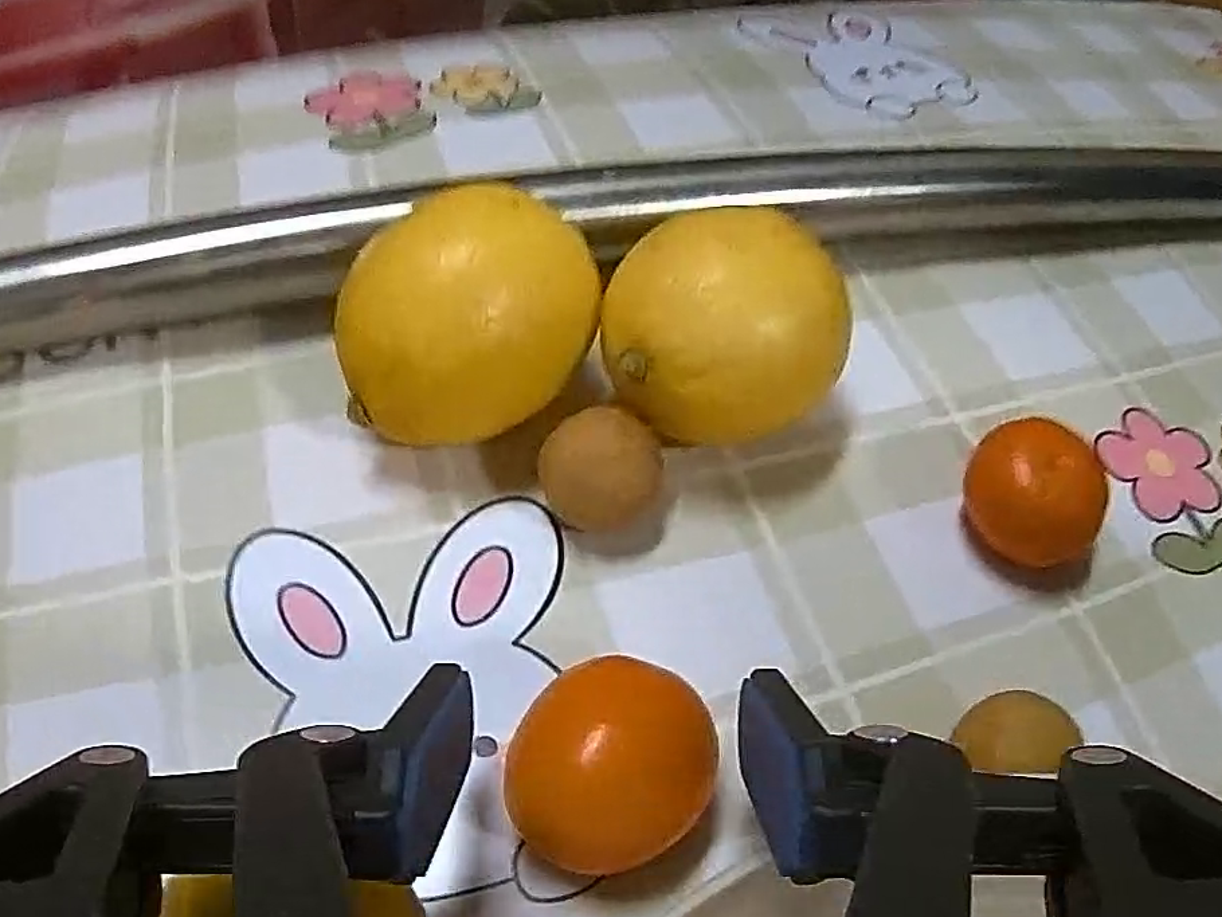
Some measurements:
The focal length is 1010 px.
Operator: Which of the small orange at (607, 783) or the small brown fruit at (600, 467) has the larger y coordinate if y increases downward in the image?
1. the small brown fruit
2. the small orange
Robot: 2
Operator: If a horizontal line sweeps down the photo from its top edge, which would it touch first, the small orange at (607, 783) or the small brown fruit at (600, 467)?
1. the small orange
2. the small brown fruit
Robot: 2
